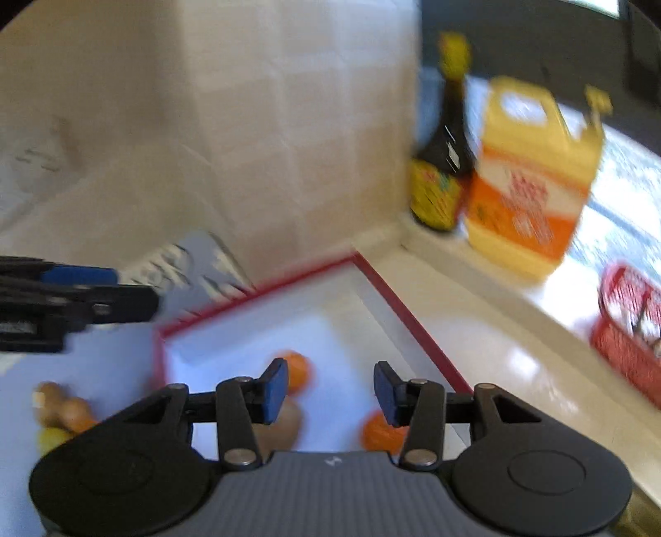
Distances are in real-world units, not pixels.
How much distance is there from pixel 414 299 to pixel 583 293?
9.72 inches

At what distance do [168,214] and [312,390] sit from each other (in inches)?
13.32

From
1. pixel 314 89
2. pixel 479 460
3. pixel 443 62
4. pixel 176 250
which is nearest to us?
pixel 479 460

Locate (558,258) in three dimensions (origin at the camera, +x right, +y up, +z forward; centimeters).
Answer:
(28.5, 4.4, 31.3)

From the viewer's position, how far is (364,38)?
245mm

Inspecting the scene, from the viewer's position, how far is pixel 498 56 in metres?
0.256

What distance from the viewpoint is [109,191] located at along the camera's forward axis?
325mm

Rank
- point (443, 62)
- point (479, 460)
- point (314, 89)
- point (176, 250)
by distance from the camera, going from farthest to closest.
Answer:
point (176, 250), point (443, 62), point (314, 89), point (479, 460)

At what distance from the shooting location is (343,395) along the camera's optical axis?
27.8 cm

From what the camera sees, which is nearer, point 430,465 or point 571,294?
point 430,465

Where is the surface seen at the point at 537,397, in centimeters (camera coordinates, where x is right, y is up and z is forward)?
(22.7, -11.7, 27.4)

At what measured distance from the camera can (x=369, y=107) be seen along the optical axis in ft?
0.997

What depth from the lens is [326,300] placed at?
347 millimetres

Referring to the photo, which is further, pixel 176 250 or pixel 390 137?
pixel 176 250

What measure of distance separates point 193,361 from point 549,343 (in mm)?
424

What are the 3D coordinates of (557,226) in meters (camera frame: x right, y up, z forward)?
(0.265, 0.079, 0.287)

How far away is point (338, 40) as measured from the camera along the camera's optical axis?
0.232 m

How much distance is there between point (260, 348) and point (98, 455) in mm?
277

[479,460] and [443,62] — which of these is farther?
[443,62]

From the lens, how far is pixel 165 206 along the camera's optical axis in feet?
1.306

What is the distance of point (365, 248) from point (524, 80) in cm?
31.7

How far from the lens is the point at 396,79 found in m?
0.300

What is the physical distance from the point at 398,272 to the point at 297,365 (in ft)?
0.772
